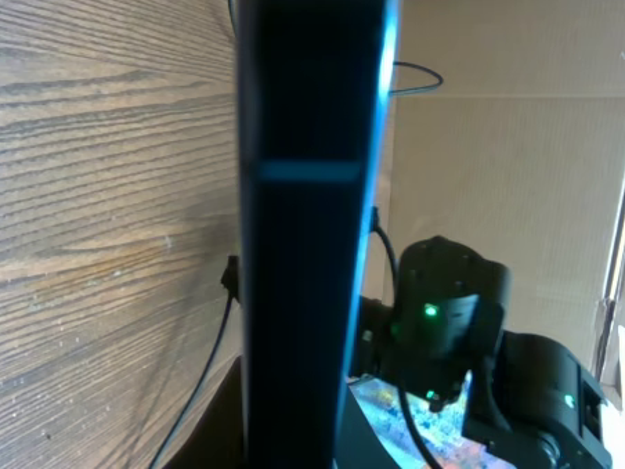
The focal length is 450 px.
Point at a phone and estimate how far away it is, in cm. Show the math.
Location: (313, 177)
Endpoints: (241, 218), (368, 220)
Size in the image = sqrt((368 - 241)**2 + (220 - 218)**2) = 127 px
Physical size ~ 1.4 cm
Distance = focal length * physical size / size in the image = 450 * 1.4 / 127 = 5.0 cm
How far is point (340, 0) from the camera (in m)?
0.040
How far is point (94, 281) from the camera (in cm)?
31.8
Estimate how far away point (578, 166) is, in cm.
84.6
